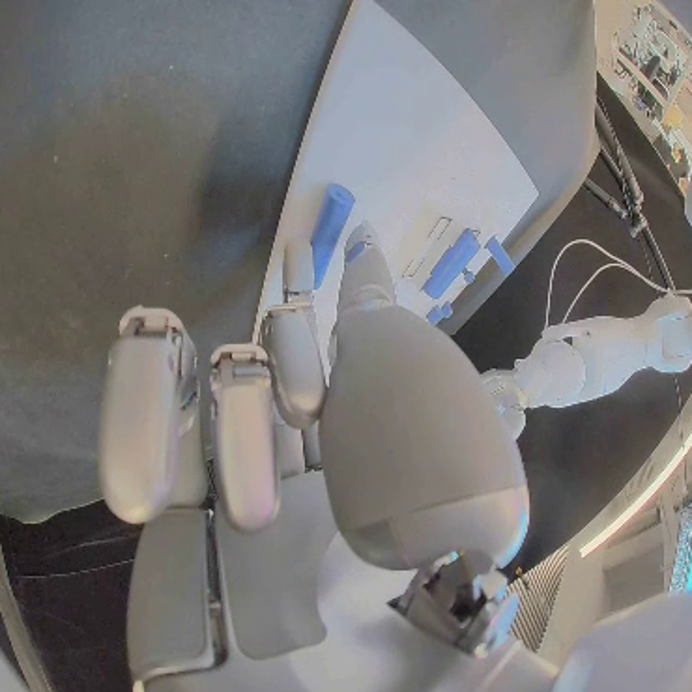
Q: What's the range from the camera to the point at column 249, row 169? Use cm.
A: 8.7
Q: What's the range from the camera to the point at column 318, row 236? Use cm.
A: 12.1
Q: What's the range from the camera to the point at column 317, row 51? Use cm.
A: 6.4
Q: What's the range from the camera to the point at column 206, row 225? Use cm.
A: 9.5
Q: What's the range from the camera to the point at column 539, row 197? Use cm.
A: 30.1
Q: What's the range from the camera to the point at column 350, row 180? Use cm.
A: 11.6
